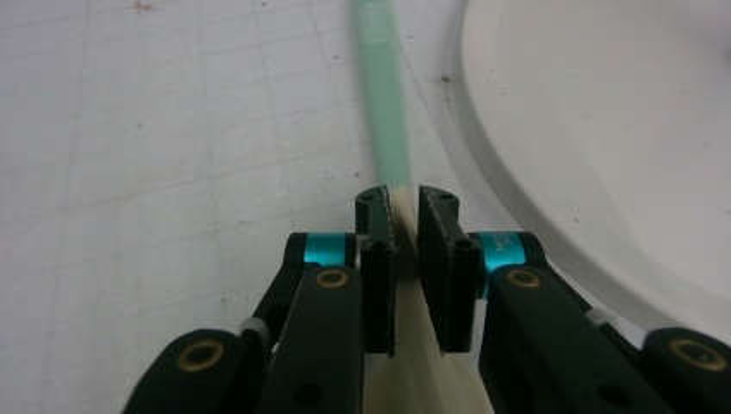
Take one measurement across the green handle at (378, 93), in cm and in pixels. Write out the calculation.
Actual size ≈ 1.4 cm
Edges: (365, 95), (400, 90)
Size in the image = sqrt((400 - 365)^2 + (95 - 90)^2) = 35 px
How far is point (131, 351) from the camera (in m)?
0.101
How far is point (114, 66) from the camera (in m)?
0.149
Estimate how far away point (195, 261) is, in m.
0.112
